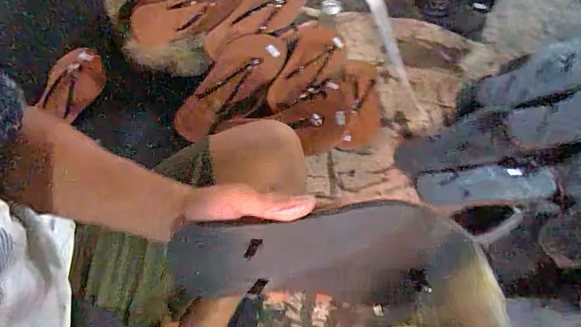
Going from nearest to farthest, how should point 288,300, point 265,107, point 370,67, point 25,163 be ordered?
point 25,163 → point 288,300 → point 265,107 → point 370,67

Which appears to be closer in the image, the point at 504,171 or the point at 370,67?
the point at 504,171

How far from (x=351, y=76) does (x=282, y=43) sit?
18.2 centimetres

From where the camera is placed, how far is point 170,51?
75.3 centimetres

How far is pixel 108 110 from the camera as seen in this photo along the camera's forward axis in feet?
2.56

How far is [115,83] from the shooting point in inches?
30.53

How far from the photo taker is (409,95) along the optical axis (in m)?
0.84

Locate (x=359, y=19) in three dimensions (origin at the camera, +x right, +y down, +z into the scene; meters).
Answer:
(0.160, -0.338, 0.916)

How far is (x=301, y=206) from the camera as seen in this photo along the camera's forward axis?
0.29 meters

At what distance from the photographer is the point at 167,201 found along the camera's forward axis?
1.255 feet

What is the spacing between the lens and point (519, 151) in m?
0.72

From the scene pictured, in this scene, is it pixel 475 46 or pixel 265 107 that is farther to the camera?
pixel 475 46

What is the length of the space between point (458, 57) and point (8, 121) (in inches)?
33.52

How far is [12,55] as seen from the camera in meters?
0.72

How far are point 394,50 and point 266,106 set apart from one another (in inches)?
14.84

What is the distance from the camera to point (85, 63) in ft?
2.47

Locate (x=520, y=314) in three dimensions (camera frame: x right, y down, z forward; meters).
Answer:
(0.357, 0.235, 0.630)

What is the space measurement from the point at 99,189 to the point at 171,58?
1.482 ft

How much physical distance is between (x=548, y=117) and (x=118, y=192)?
29.20 inches

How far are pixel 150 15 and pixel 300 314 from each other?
59.5 centimetres

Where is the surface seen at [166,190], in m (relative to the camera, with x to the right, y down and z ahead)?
(-0.125, 0.027, 0.384)

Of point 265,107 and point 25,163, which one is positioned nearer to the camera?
point 25,163

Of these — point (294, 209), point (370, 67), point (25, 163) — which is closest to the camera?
point (294, 209)
